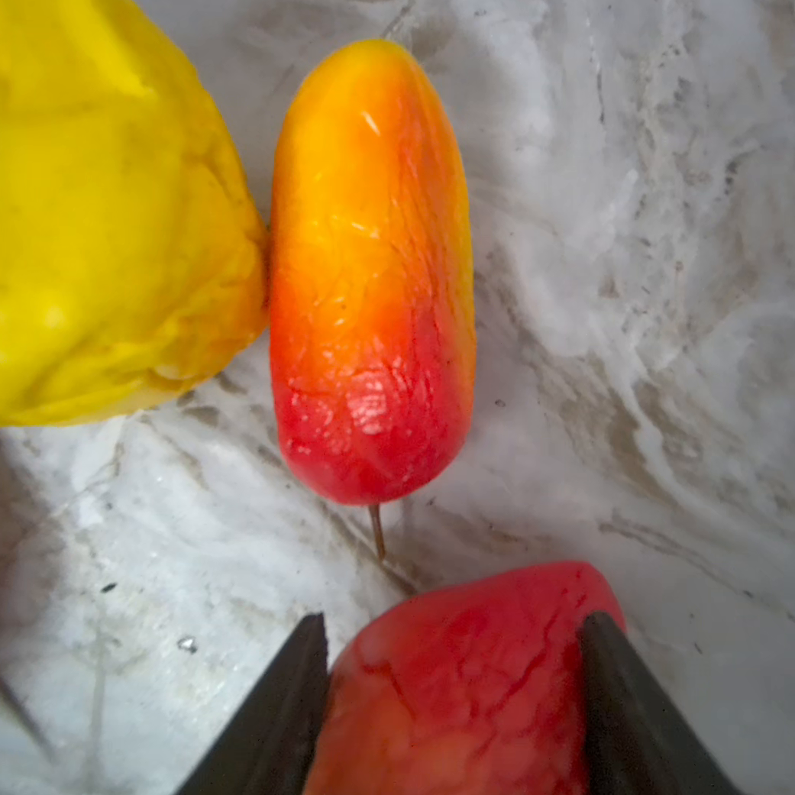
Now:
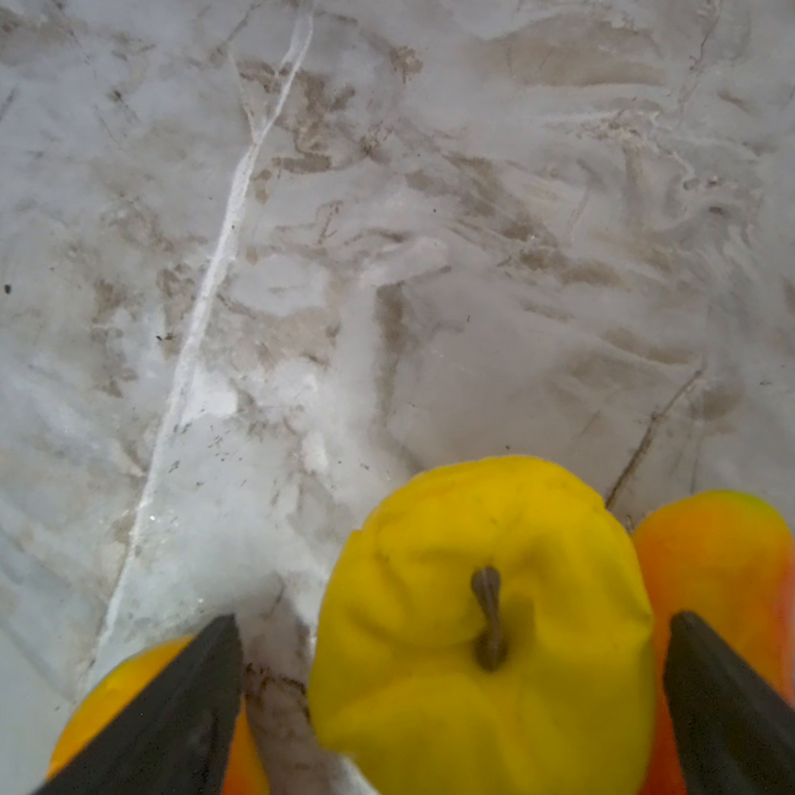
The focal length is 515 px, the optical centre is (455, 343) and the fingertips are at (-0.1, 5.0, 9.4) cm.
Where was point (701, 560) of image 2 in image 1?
[322, 118]
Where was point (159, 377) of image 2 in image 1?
out of view
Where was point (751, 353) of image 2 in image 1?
out of view
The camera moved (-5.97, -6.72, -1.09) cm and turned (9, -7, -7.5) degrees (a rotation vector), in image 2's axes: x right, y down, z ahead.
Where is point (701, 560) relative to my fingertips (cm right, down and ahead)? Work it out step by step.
Match in image 1: (322, 118)
Lens distortion: small
Corrected for the turn = (322, 118) rotated by (-9, 7, 7.5) degrees = (416, 202)
Disparity in y = 202 - 560 = -358 px
Pixels from centre = 202 - 343 = -141 px
Depth = (focal length × move down - pixels from centre × move ahead) / disparity = (515 × (-6.72) - (-141) × (-1.09)) / (-358) = (-3460.8 - 153.69) / (-358) = -3614.49 / (-358) = 10.1 cm
Right of the camera ≈ 4.8 cm
Down from the camera ≈ 4.0 cm
From the fingertips = (right, down, depth) - fingertips = (4.8, 4.0, 10.1) - (-0.1, 5.0, 9.4) = (4.9, -1.0, 0.7) cm
Would closing now pinch that exact spot? maybe
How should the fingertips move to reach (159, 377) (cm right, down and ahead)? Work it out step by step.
Match in image 1: out of view, so can't triangulate
Estimated depth ≈ 16.2 cm
Right of the camera = (x - centre x) × depth / focal length = (159 - 455) × 16.2 / 515 = -9.3 cm
Down from the camera = (y - centre y) × depth / focal length = (377 - 343) × 16.2 / 515 = 1.1 cm
From the fingertips = (right, down, depth) - fingertips = (-9.3, 1.1, 16.2) - (-0.1, 5.0, 9.4) = (-9.2, -3.9, 6.8) cm
Would closing now pinch that exact spot? no
